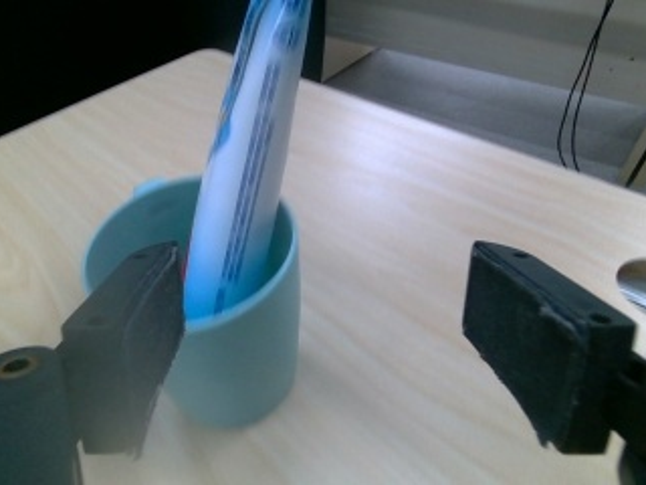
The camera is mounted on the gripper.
- point (437, 73) depth from viewpoint (metres): 1.937
- depth reading for the tube at pixel (249, 172) (metres): 0.156
- direct distance the tube at pixel (249, 172)–the mug at pixel (233, 334) (metres): 0.058
